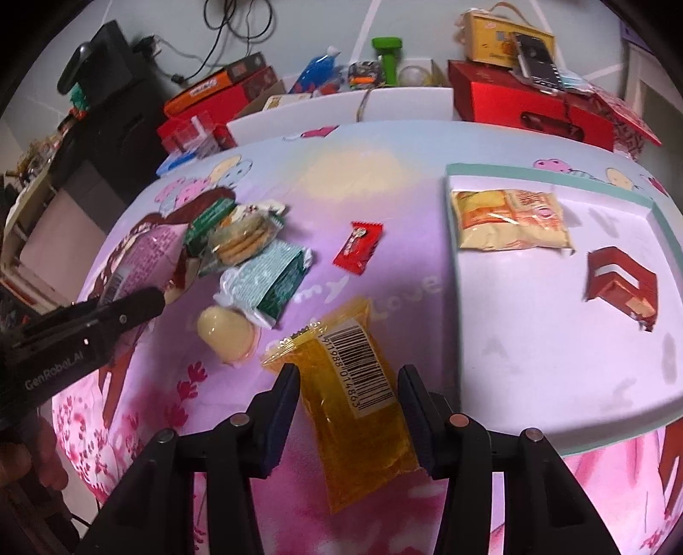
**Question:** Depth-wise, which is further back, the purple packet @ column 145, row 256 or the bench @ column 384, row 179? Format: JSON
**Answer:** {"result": "bench"}

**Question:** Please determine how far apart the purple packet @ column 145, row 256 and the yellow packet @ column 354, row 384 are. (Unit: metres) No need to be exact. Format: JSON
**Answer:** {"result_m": 0.14}

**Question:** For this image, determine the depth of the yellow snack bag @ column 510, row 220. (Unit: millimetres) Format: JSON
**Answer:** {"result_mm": 150}

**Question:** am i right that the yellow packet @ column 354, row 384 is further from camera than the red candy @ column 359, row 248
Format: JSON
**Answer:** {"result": false}

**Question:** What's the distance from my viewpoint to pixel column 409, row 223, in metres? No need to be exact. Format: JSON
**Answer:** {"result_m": 0.21}

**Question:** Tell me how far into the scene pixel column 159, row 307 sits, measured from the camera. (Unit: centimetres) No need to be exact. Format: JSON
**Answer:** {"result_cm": 14}

